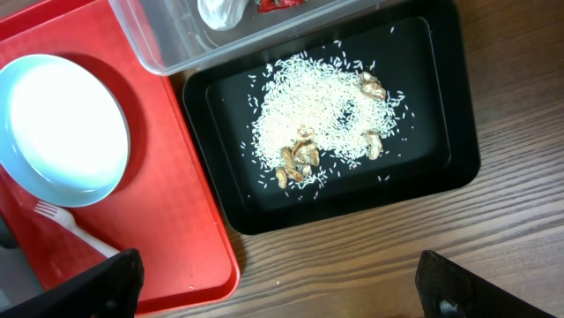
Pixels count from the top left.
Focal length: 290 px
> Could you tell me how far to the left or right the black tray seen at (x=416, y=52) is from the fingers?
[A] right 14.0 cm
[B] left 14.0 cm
A
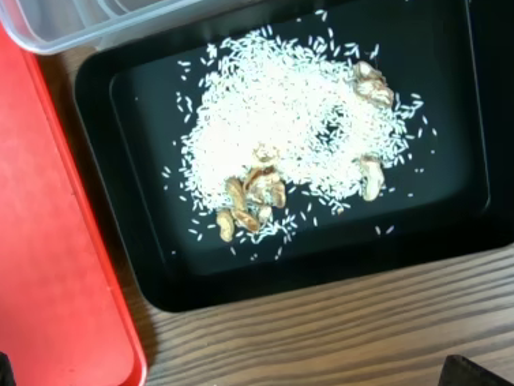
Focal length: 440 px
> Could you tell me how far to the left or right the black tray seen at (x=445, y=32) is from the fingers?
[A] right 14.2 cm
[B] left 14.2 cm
A
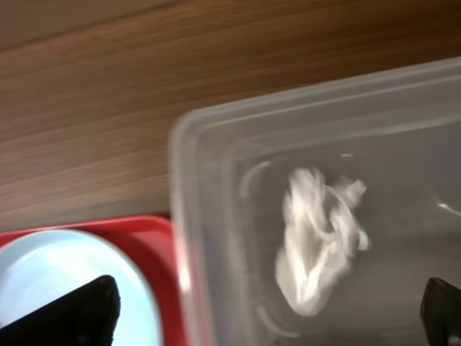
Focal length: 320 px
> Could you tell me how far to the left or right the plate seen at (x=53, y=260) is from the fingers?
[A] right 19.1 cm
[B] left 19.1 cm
B
